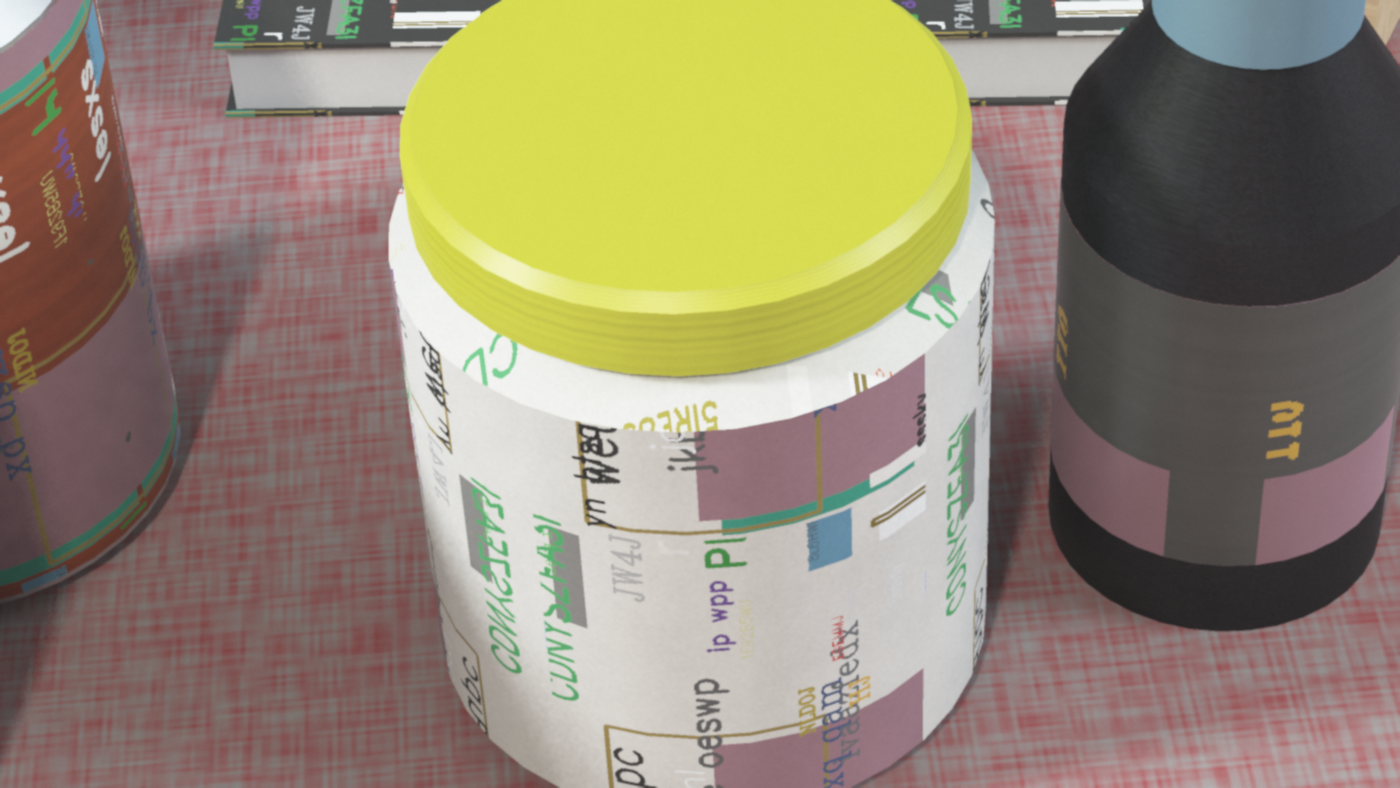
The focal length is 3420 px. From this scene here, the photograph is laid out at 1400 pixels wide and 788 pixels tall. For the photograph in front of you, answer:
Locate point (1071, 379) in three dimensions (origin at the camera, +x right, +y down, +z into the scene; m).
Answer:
(0.057, -0.002, 0.524)

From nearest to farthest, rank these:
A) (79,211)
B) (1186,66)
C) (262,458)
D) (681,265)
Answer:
(681,265), (1186,66), (79,211), (262,458)

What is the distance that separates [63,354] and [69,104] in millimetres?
42

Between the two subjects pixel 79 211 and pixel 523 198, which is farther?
pixel 79 211

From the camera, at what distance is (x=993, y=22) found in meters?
0.63

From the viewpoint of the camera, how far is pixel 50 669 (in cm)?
54.2

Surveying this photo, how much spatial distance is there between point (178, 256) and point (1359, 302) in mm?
224

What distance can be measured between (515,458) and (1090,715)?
112mm

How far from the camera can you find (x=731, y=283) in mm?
443

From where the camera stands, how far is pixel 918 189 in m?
0.46

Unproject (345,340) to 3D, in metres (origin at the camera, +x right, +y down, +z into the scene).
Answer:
(-0.062, -0.009, 0.596)

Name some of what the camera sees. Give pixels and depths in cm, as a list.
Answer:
- jar (699, 384): 45.3 cm

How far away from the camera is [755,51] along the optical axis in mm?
479

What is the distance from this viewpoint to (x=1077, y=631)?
0.54 meters

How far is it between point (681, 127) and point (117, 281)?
4.39 inches

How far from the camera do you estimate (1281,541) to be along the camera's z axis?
0.53 m

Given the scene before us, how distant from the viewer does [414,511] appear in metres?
0.56

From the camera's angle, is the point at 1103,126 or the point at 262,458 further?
the point at 262,458
